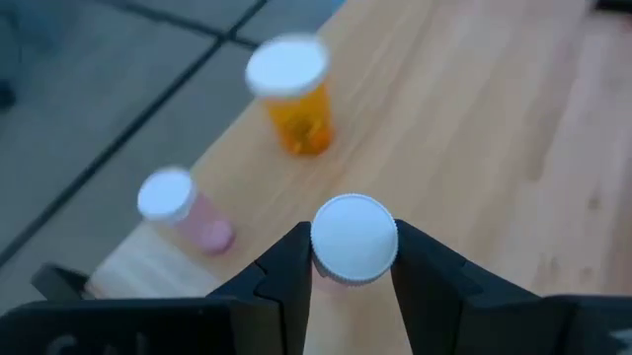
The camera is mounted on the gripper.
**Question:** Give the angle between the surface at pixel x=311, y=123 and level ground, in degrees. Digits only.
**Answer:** 89

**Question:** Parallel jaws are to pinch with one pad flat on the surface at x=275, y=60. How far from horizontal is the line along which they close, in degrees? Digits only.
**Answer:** 86

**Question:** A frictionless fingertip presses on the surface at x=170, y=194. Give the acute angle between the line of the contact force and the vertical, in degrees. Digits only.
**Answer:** 5

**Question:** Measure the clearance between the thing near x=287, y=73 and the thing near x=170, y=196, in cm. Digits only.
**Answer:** 5.6

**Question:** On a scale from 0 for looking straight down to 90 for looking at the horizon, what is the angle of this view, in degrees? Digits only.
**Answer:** 32

